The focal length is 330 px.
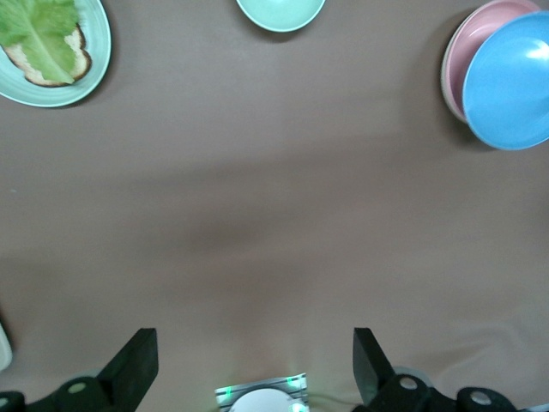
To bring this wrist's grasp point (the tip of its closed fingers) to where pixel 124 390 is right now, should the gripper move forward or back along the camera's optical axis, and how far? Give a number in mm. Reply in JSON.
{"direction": "back", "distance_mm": 46}

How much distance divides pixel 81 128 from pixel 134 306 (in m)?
0.326

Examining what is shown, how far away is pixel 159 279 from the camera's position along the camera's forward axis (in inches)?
23.84

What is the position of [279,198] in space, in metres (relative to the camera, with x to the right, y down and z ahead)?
(0.004, -0.019, 0.589)

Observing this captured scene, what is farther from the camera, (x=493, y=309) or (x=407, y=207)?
(x=493, y=309)

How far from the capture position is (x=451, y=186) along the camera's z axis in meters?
0.633

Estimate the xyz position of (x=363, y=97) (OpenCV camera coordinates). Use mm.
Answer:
(144, -188, 556)

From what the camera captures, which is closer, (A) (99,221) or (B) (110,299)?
(A) (99,221)

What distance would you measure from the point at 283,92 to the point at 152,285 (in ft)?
1.352

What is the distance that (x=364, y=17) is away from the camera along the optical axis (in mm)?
517

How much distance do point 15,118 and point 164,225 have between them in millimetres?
266

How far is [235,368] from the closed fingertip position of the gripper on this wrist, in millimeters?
599

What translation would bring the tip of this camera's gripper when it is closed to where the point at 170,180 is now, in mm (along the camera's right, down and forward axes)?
(-167, -110, 388)

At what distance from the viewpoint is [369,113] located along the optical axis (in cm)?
56.6

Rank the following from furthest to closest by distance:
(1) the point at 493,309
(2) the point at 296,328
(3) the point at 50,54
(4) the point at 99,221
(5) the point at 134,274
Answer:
(1) the point at 493,309 → (2) the point at 296,328 → (5) the point at 134,274 → (4) the point at 99,221 → (3) the point at 50,54

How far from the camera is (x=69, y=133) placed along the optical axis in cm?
50.7

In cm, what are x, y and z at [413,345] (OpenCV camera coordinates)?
(30.6, 30.6, 74.5)

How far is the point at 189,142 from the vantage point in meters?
0.538

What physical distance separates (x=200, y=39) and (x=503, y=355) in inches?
37.40

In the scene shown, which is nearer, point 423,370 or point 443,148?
point 443,148

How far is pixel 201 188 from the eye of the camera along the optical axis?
1.848 ft

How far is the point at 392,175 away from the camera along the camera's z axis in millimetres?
608

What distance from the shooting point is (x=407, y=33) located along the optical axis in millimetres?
535

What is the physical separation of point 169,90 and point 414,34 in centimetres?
40.4

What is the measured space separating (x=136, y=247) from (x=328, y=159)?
1.208 feet

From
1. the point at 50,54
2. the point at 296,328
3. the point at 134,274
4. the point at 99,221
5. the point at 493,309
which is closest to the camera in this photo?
the point at 50,54

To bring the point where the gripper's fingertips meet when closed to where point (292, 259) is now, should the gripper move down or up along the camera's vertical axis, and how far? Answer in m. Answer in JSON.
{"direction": "down", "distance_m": 0.032}
